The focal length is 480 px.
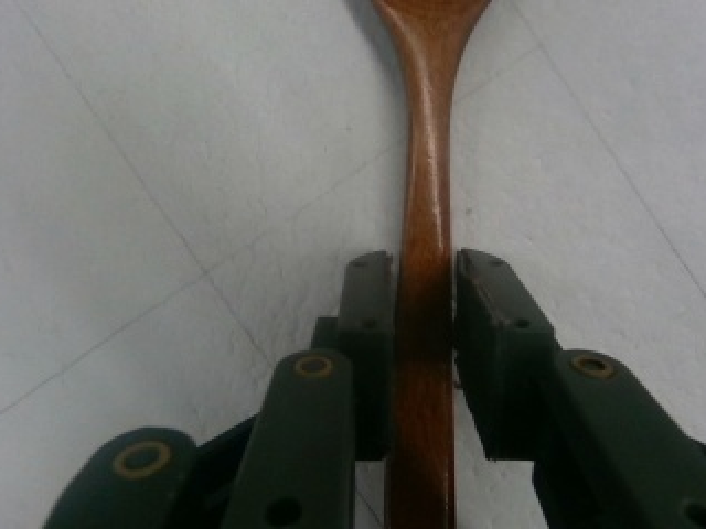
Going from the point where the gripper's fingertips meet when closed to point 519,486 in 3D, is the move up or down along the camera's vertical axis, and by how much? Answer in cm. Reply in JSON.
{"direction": "down", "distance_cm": 4.6}

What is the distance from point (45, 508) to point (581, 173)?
0.487ft

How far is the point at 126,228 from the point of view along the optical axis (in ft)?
0.367

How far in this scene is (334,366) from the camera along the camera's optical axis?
6.8 centimetres

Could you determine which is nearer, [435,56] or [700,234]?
[435,56]

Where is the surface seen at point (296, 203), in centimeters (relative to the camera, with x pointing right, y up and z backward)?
(-1.3, 1.4, -11.0)

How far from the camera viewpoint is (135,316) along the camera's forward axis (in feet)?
0.371

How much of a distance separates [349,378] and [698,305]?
9.2 centimetres

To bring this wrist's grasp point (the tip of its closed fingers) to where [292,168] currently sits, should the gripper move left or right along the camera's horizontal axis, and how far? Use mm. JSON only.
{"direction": "left", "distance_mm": 29}

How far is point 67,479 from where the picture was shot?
4.60 inches

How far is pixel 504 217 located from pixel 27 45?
113 millimetres

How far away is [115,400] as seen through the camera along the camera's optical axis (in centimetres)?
11.5

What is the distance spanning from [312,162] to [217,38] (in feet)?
0.113

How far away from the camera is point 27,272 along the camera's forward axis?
113 millimetres

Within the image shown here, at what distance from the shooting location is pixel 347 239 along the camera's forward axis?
11.0 cm

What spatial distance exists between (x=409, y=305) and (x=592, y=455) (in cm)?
4.2

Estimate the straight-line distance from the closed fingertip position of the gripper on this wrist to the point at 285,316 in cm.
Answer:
3.1

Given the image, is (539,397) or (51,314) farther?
(51,314)

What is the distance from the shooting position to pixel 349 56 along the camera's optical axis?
107 mm

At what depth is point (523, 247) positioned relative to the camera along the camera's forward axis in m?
0.108

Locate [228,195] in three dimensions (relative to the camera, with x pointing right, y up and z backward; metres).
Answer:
(-0.028, 0.016, -0.110)

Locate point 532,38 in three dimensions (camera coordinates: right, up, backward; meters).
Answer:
(0.041, 0.051, -0.105)

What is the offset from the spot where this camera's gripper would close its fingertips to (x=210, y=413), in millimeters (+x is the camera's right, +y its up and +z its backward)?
(-49, -29, -3)

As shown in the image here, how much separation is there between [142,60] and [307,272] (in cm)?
6.0
